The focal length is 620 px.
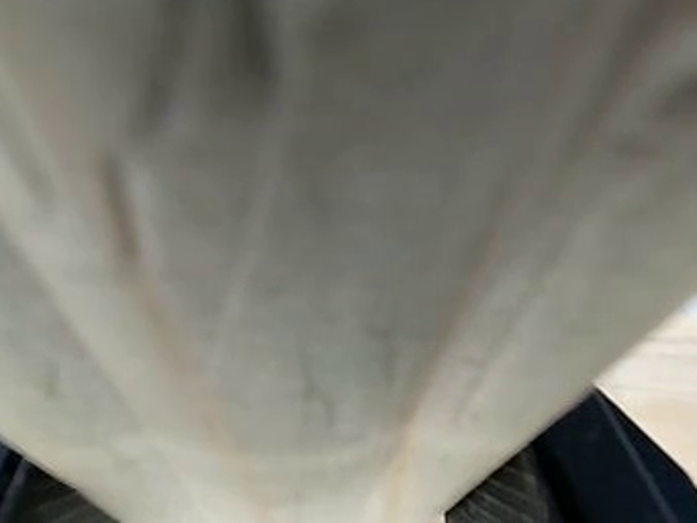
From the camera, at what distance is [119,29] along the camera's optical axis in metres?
0.04

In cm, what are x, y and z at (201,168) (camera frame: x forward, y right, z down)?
(4.6, -1.1, -0.7)

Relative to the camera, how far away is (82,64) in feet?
0.14

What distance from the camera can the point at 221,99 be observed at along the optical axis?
0.147 feet

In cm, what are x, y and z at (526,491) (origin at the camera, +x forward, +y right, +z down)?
(6.1, 1.7, 2.2)

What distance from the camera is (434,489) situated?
68mm

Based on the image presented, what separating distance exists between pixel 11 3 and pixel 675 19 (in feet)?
0.16

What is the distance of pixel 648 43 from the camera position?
0.153 ft

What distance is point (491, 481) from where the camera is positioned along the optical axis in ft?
0.23

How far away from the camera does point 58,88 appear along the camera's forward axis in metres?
0.04

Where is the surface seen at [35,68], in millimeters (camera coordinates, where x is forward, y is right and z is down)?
(44, -23, -14)

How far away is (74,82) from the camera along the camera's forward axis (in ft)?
0.14

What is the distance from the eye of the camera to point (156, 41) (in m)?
0.04
